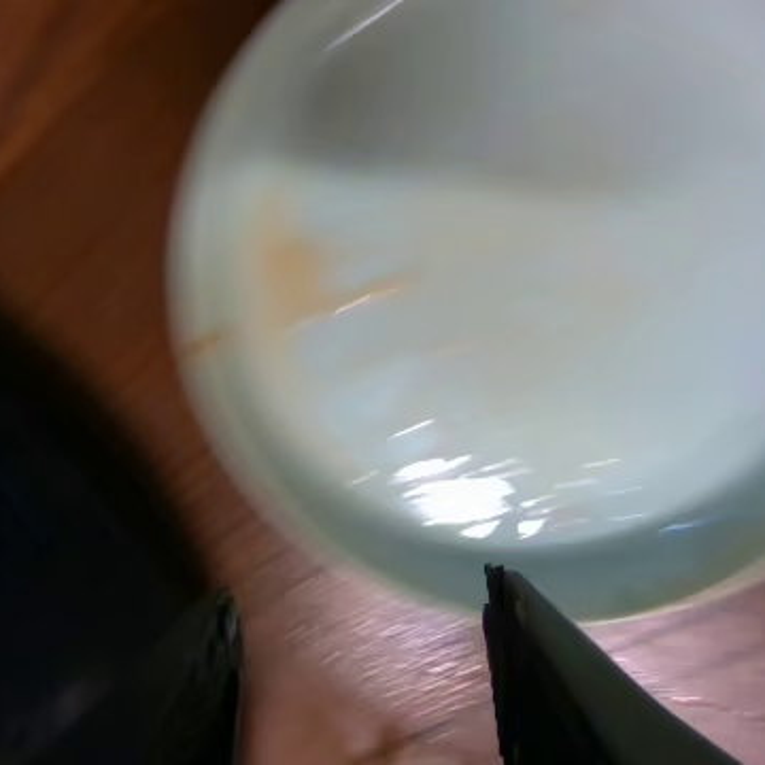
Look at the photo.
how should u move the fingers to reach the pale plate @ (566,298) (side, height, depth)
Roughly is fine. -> right 61 mm; up 11 mm; forward 115 mm
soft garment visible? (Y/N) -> N
